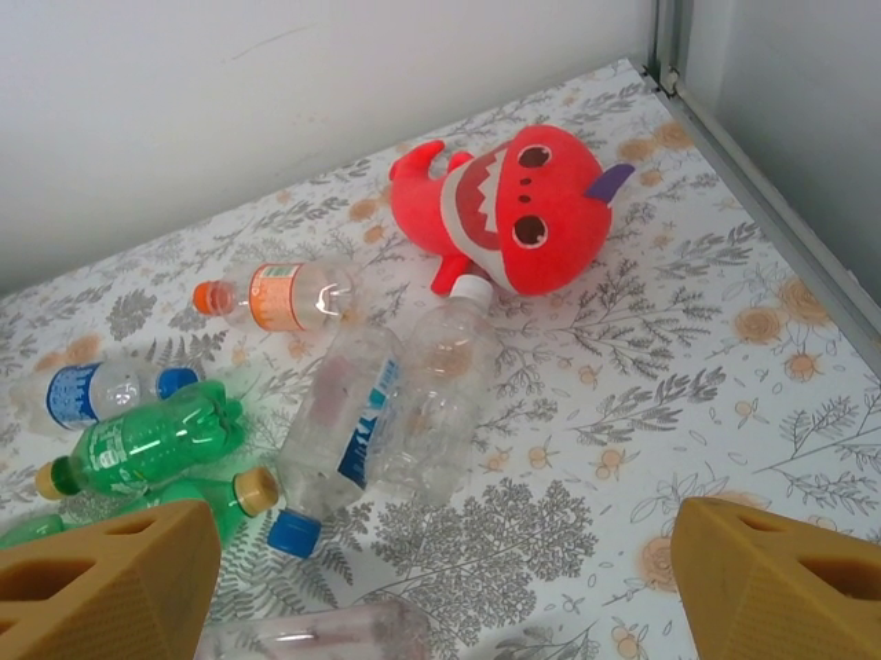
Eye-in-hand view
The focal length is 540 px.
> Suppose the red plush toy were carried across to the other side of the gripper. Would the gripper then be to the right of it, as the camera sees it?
Yes.
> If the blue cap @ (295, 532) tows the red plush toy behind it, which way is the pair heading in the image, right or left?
Left.
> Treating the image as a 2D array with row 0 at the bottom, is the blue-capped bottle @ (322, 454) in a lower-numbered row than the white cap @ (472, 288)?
Yes.
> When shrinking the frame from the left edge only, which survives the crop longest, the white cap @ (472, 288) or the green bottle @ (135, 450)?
The white cap.
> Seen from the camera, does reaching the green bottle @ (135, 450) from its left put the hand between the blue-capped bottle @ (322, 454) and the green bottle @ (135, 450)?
No.
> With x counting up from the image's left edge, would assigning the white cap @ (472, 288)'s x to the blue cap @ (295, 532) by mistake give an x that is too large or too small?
Too large.
